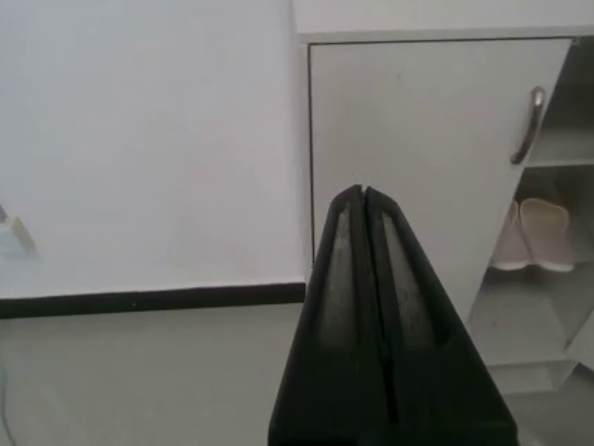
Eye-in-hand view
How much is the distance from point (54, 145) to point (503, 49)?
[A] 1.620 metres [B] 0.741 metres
[B] 0.741 metres
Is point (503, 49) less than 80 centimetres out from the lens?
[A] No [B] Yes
[B] Yes
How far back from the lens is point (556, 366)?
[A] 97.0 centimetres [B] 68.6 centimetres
[A] 97.0 centimetres
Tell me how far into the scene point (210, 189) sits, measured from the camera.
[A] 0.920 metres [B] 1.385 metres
[A] 0.920 metres
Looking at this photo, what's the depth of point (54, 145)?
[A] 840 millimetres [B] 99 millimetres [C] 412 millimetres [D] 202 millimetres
[A] 840 millimetres
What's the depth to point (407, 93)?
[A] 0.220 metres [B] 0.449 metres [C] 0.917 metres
[B] 0.449 metres
